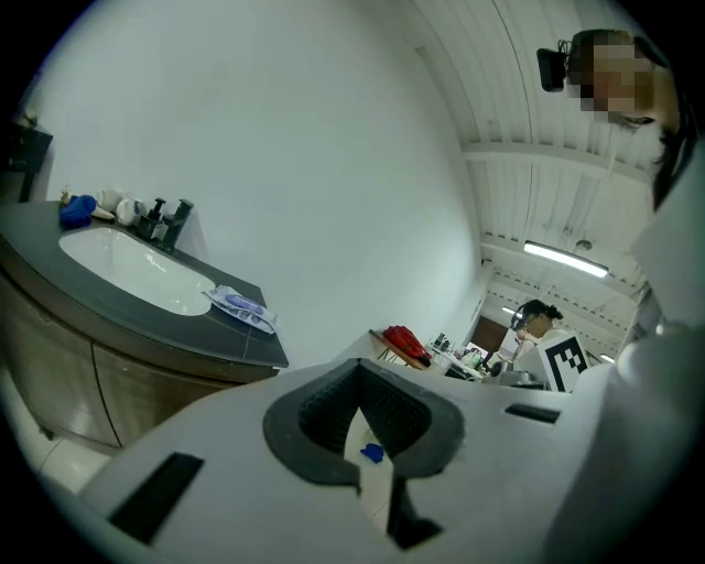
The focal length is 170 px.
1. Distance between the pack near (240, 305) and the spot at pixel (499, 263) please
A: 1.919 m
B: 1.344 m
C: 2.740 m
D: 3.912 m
D
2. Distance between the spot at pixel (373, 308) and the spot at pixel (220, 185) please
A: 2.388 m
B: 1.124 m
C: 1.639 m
B
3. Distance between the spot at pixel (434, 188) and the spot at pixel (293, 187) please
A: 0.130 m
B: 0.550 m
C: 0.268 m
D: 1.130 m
D
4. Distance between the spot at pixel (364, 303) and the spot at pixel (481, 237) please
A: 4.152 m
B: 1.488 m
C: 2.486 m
C
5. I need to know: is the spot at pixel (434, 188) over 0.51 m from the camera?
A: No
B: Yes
B
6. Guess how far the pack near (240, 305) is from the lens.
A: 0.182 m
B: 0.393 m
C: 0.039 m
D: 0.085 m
B
